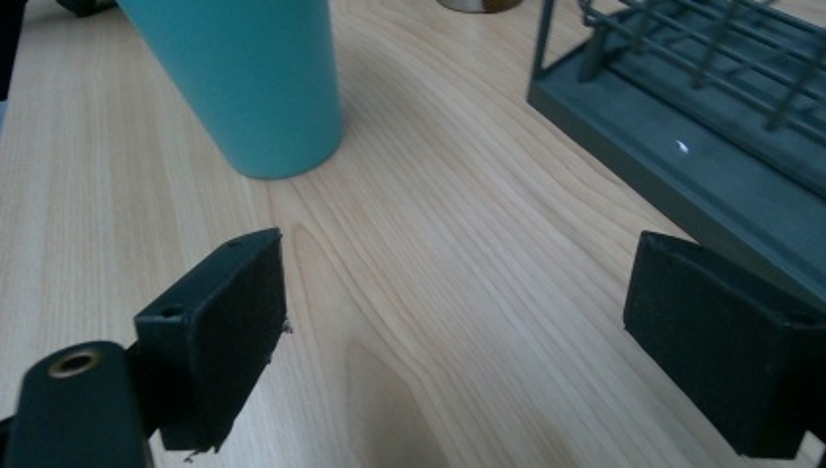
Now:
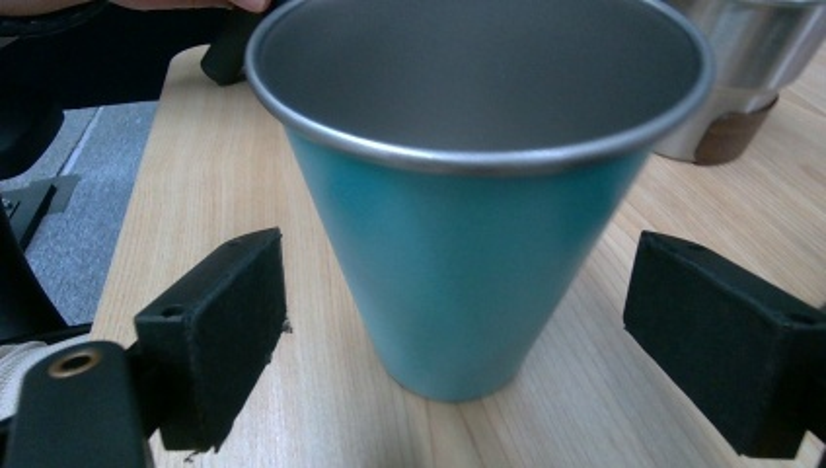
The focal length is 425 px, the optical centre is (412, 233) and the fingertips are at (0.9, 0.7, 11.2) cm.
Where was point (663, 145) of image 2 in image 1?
[461, 2]
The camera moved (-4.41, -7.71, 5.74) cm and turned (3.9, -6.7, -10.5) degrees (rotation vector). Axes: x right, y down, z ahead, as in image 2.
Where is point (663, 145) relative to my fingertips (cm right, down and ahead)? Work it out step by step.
Match in image 1: (461, 2)
Lens distortion: small
With the camera's turn undone = (461, 2) rotated by (-3.9, 6.7, 10.5) degrees = (548, 50)
Disparity in x = 548 − 663 = -115 px
Pixels from centre = 548 − 412 = 136 px
Depth = (focal length × move right − pixels from centre × move ahead) / disparity = (425 × (-4.41) − 136 × 5.74) / (-115) = (-1874.25 − 780.64) / (-115) = -2654.89 / (-115) = 23.1 cm
Right of the camera = (x − centre x) × depth / focal length = (663 − 412) × 23.1 / 425 = 13.6 cm
Down from the camera = (y − centre y) × depth / focal length = (145 − 233) × 23.1 / 425 = -4.8 cm
Offset = (right, down, depth) − fingertips = (13.6, -4.8, 23.1) − (0.9, 0.7, 11.2) = (12.7, -5.5, 11.9) cm
Is that point where the fingertips would close? no
